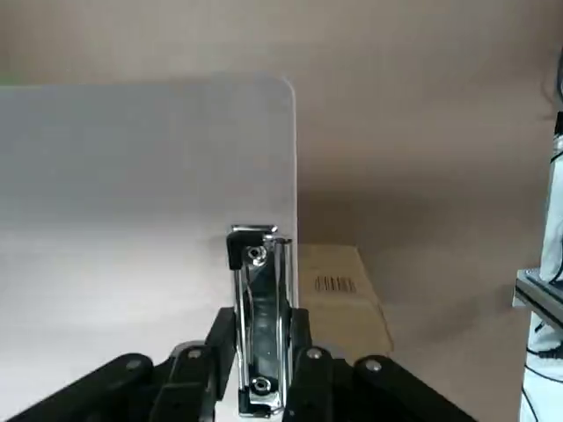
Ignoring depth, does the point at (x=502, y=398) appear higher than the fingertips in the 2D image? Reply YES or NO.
NO.
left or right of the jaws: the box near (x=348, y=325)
Right.
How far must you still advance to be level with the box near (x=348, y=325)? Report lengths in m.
Around 0.240 metres.
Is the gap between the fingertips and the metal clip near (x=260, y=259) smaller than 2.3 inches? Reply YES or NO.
YES.
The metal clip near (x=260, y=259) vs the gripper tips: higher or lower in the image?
Higher.
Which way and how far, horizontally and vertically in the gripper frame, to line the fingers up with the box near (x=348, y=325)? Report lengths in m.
Right 0.083 metres and down 0.112 metres.
